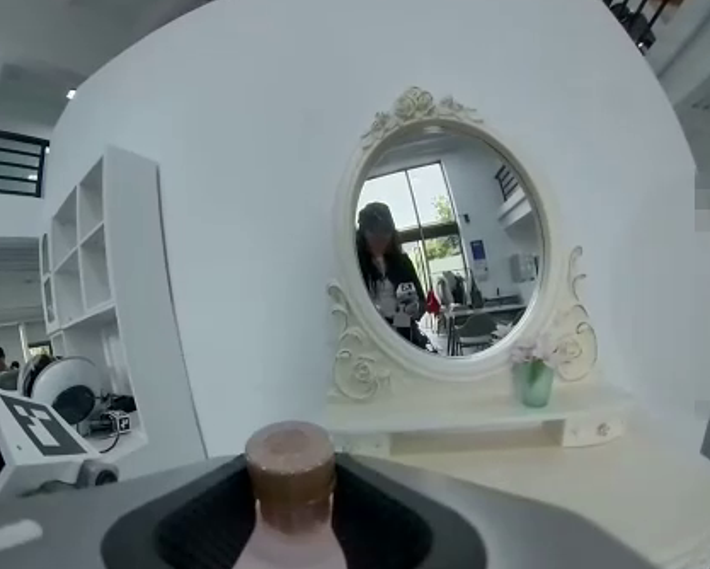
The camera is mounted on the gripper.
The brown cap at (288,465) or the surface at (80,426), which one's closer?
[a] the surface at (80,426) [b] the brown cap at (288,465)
b
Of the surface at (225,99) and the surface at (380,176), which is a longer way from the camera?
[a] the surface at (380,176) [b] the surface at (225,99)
b
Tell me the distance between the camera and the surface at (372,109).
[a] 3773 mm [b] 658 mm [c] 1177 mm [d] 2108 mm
b
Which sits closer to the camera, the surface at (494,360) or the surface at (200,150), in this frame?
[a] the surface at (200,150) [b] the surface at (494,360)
b
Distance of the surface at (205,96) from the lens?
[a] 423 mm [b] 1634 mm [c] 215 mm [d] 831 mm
d
